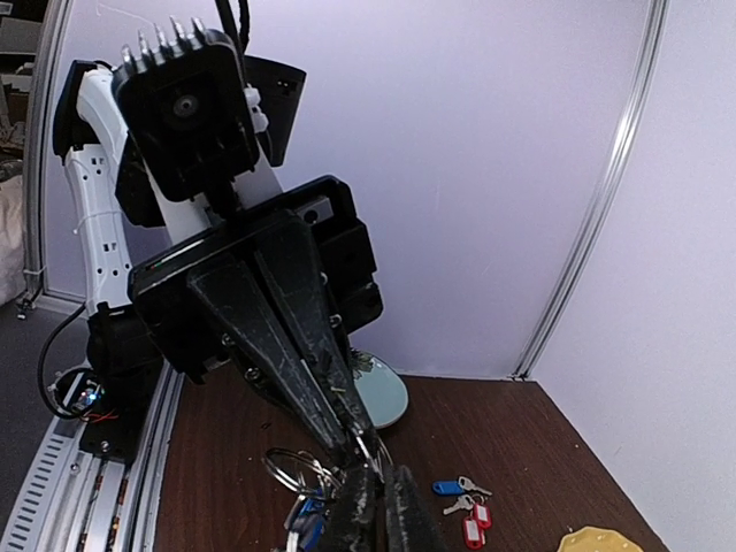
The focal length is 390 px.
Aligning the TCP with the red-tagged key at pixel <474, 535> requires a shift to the right.
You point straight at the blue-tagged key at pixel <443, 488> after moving 91 mm to the right and 355 mm down.
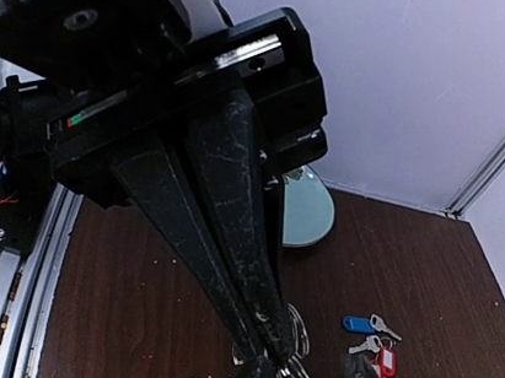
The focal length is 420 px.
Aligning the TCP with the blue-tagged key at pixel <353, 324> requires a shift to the right.
